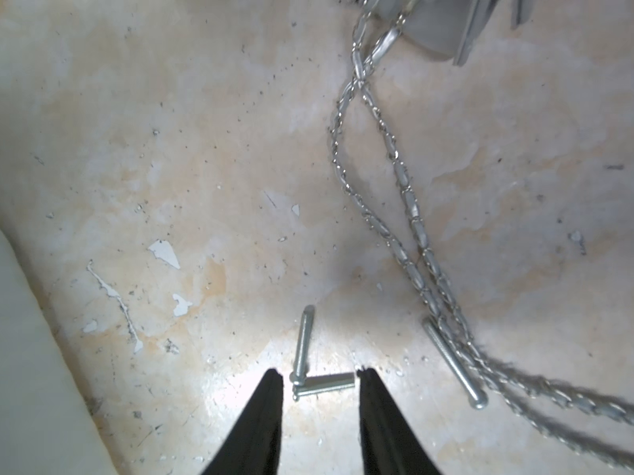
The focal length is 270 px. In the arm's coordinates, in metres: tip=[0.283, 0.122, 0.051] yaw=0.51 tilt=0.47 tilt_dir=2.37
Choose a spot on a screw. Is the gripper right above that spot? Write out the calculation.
Screw: at (305, 332)
Going straight down, the gripper lands at: (318, 339)
Error right in the image ≈ -0.007 m
Error up in the image ≈ 0.004 m
Image right, in the arm's axes = (cos(yaw), sin(yaw)) = (cos(0.51), sin(0.51)) = (0.873, 0.488)
Image up, in the arm's axes = (-sin(yaw), cos(yaw)) = (-0.488, 0.873)
Move = error right × image right + error up × image up = -0.007 × (0.873, 0.488) + 0.004 × (-0.488, 0.873) = (-0.008, 0.000) m
New position = tip + move = (0.283, 0.122) + (-0.008, 0.000) = (0.275, 0.122) m
Length of the move = √((-0.008)² + 0.000²) = 0.008 m
Lined up (within 0.02 m)? 0.008 < 0.02, so yes
